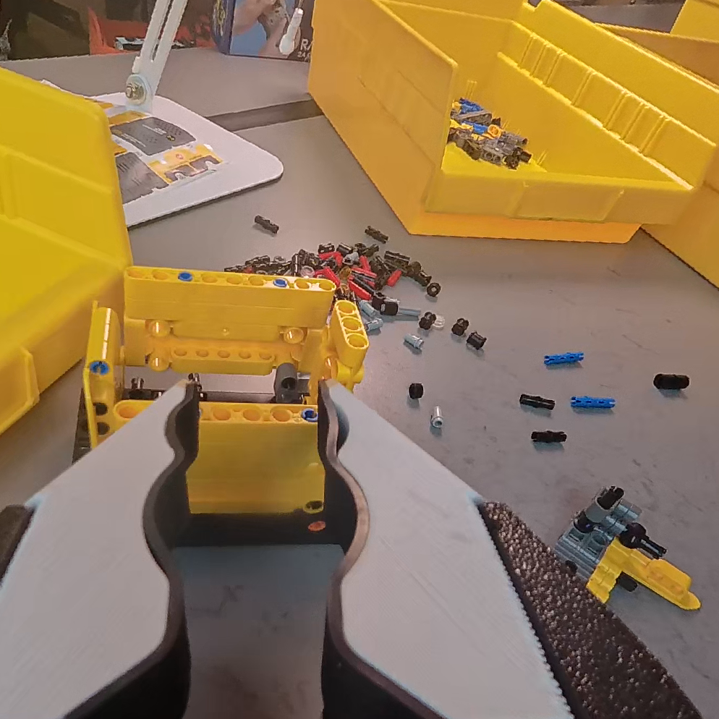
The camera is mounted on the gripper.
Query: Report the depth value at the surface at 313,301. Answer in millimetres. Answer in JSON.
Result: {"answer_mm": 206}
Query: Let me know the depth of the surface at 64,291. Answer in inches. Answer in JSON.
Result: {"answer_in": 8.0}
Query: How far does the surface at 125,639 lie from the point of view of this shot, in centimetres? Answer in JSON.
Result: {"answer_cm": 6.4}
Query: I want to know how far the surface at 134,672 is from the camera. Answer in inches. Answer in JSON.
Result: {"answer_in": 2.4}
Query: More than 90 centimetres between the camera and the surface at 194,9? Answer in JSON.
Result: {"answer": false}
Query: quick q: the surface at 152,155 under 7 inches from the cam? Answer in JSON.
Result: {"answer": false}
